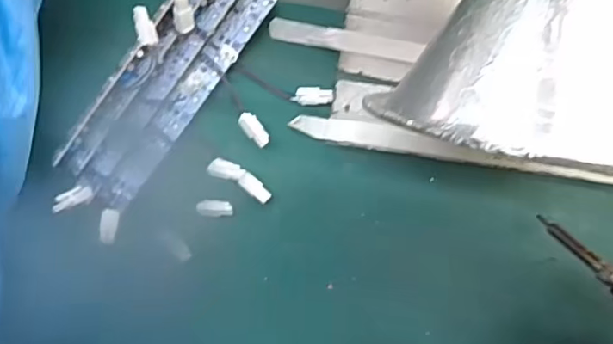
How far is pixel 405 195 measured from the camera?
0.400 meters

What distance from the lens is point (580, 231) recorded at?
38.8 centimetres

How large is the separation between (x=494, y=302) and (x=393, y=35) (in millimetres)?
214

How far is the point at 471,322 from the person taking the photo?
406 millimetres

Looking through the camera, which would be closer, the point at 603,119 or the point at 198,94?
the point at 603,119

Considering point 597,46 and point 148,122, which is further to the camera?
point 148,122

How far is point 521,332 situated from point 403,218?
124mm

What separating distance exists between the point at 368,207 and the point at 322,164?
0.157ft

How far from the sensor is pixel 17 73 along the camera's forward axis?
31.1 centimetres

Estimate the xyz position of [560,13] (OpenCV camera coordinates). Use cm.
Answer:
(11.8, -7.4, 24.8)

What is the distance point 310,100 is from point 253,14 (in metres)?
0.077

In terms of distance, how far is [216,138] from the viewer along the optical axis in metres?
0.392

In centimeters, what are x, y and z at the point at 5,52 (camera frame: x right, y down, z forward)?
(-17.1, -6.8, 30.4)

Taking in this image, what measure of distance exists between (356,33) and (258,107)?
9.3cm

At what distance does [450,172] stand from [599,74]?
0.495ft

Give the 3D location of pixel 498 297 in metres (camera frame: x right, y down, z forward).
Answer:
(0.144, 0.094, 0.401)

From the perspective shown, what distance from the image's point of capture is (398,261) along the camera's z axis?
0.410 meters

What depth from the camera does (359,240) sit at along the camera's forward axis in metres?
0.408

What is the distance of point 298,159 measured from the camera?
398 millimetres

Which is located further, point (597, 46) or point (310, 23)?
point (310, 23)

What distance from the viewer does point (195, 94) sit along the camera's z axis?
1.272 feet
